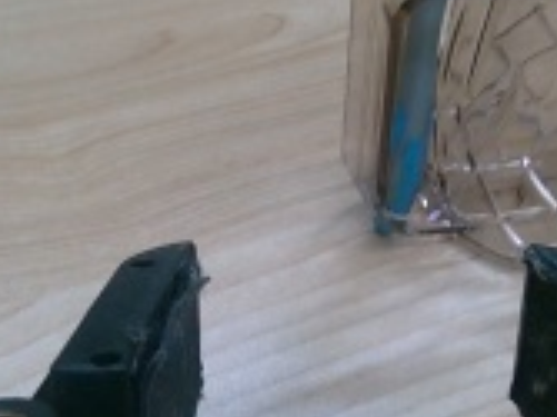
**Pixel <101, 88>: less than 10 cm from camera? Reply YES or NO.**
NO

